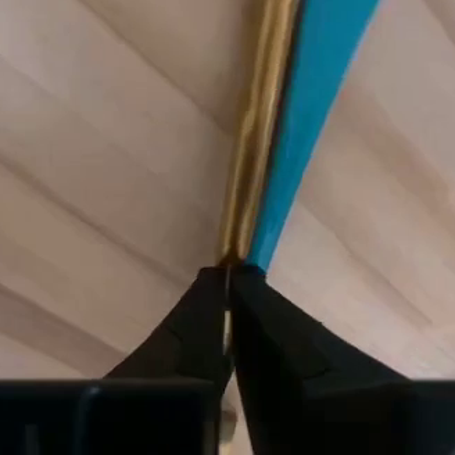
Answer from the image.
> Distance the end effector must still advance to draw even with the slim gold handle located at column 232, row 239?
About 0.8 cm, forward only.
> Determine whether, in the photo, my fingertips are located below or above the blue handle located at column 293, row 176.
In the photo, the fingertips are below the blue handle located at column 293, row 176.
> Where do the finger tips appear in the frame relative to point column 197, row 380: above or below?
The finger tips appear above point column 197, row 380 in the frame.
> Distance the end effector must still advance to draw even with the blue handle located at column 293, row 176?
About 0.8 cm, forward only.
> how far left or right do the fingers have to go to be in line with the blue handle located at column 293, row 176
Close to 1.5 cm right.
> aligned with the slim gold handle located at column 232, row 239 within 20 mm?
yes
